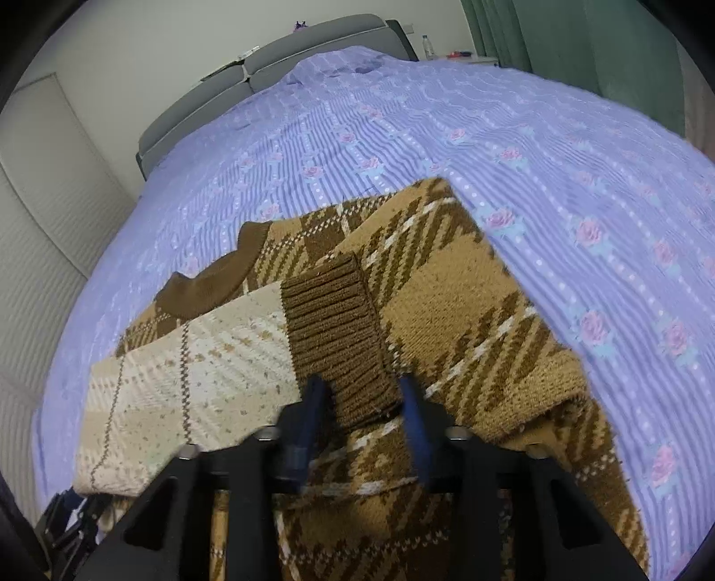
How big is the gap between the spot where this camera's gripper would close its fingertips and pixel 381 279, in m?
0.051

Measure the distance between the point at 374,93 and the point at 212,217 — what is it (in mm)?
383

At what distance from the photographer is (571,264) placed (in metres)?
0.119

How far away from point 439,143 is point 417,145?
0.021 m

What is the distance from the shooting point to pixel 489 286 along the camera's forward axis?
11.1cm

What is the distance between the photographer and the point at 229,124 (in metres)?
0.885

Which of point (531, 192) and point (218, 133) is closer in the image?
point (531, 192)

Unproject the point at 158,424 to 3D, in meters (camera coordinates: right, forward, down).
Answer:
(-0.130, 0.130, 0.075)

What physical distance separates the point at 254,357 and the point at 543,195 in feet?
0.678

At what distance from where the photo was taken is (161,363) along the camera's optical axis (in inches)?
6.09

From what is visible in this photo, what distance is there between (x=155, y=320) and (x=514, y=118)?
1.358ft

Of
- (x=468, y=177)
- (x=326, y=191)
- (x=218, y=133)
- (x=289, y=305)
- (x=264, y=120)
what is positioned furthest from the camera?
(x=218, y=133)

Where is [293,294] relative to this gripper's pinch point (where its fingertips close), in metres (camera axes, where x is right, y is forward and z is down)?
(-0.037, 0.015, -0.044)

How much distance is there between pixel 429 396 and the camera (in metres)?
0.103

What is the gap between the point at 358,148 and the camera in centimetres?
25.8

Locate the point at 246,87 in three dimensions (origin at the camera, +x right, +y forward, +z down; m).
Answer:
(-0.645, 1.076, -1.235)

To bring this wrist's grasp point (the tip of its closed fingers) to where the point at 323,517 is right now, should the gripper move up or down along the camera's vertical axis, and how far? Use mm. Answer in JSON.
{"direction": "down", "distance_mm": 52}

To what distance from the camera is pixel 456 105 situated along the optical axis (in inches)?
10.58

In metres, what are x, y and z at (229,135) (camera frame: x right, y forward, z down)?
(-0.476, 0.776, -0.626)

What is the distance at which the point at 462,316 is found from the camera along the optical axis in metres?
0.112

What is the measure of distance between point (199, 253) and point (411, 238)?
216 millimetres

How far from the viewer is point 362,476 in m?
0.096

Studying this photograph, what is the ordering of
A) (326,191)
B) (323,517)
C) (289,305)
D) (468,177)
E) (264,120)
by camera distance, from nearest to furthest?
(323,517), (289,305), (468,177), (326,191), (264,120)

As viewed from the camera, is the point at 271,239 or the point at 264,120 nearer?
the point at 271,239

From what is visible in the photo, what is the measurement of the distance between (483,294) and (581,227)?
9.7cm

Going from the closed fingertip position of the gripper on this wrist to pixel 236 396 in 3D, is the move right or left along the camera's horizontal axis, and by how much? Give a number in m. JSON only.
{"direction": "left", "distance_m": 0.066}
